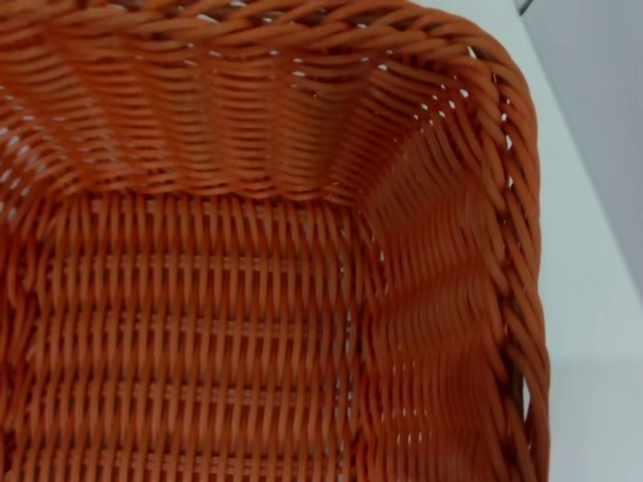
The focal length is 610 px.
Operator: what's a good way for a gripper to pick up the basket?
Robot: grip the braided rim gently
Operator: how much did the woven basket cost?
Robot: i can't tell its price from a photo.
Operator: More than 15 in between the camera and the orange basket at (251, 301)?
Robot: No.
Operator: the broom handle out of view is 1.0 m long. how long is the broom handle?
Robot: 1.0 m long
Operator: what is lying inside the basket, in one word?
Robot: nothing
